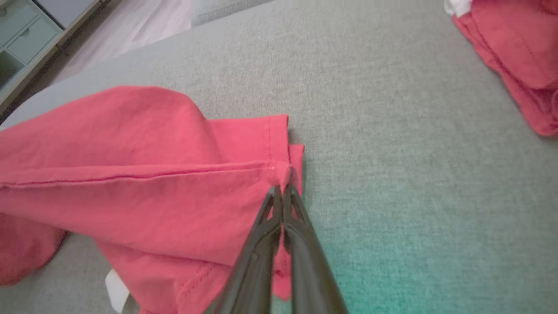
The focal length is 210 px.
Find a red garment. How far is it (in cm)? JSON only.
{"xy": [146, 177], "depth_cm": 12.1}
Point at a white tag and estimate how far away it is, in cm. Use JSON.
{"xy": [119, 292], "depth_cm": 13.8}
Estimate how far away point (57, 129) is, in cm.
13.7
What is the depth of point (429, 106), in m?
0.133
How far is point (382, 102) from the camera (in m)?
0.143
